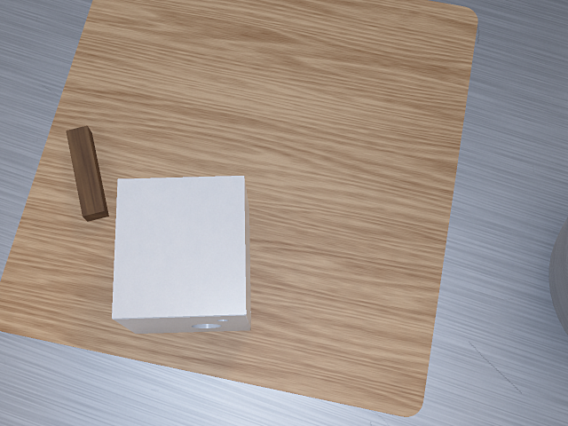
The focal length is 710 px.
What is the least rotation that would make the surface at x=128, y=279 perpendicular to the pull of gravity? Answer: about 0 deg
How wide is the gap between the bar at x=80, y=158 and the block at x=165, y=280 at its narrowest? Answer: about 1.9 centimetres
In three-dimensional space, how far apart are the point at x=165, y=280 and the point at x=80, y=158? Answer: about 12.2 centimetres
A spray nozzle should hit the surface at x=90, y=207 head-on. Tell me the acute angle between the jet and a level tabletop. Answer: about 90 deg
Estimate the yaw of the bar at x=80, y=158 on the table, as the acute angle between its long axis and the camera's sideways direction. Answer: about 75 deg
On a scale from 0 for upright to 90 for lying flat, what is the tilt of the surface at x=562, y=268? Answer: about 6 deg
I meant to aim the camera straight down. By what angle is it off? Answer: about 17 deg
